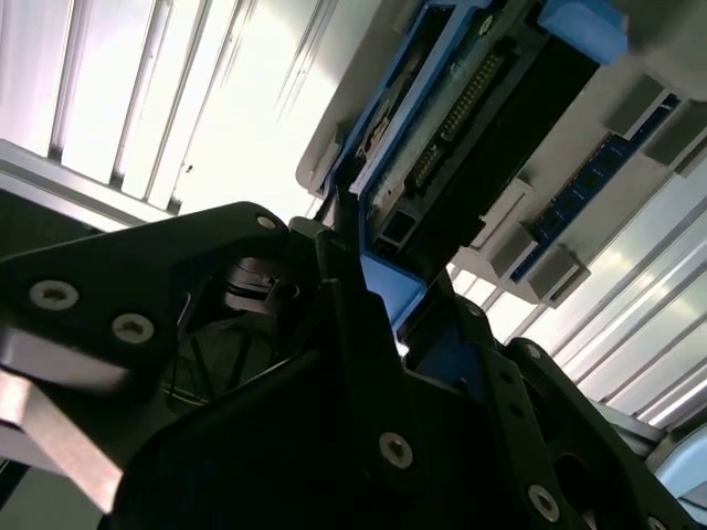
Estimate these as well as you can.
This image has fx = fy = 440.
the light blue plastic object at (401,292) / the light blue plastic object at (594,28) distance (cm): 7.3
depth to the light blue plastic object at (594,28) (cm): 8.3
